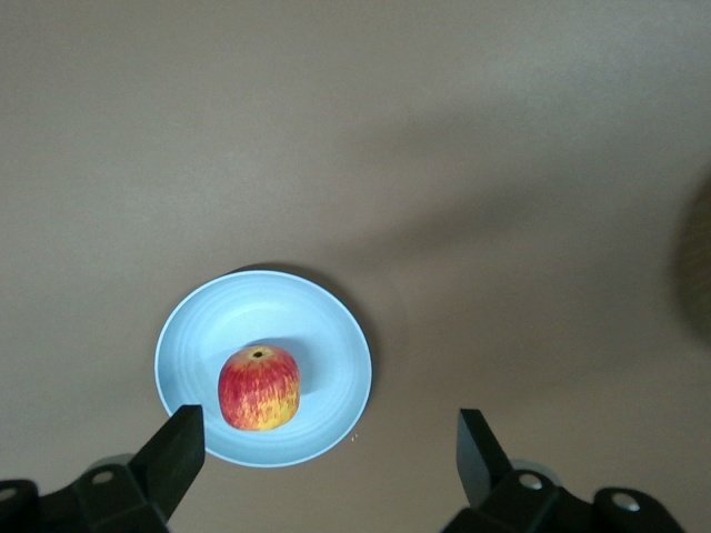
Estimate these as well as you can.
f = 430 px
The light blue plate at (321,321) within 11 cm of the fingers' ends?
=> No.
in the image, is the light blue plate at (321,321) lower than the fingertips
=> No.
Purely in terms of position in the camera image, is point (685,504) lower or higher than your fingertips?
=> Lower.
